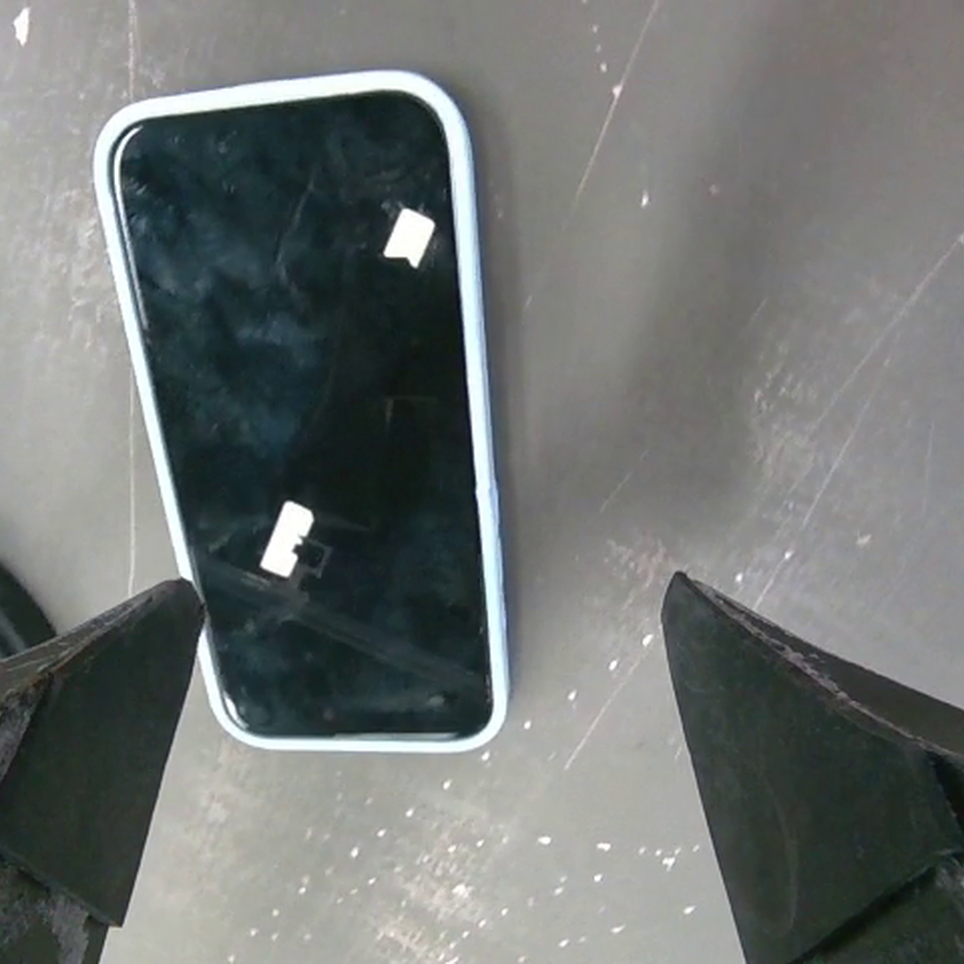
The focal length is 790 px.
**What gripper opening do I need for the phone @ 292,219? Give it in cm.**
~7.6 centimeters

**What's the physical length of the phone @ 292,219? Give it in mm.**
~151 millimeters

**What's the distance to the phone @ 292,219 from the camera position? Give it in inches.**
~6.1 inches

